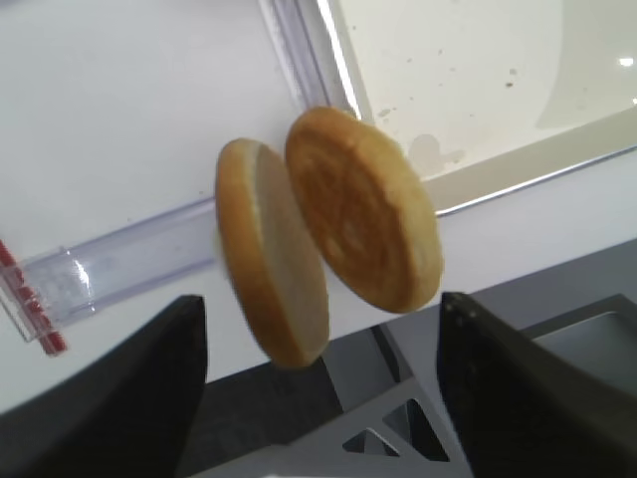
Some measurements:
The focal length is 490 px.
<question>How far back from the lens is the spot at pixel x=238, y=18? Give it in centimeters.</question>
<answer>It's 21.3 cm away.</answer>
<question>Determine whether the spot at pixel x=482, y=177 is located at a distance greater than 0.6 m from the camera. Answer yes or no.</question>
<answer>no</answer>
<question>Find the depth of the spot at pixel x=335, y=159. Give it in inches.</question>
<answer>About 6.9 in from the camera.</answer>
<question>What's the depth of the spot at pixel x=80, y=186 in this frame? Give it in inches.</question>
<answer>Depth: 9.1 in.</answer>
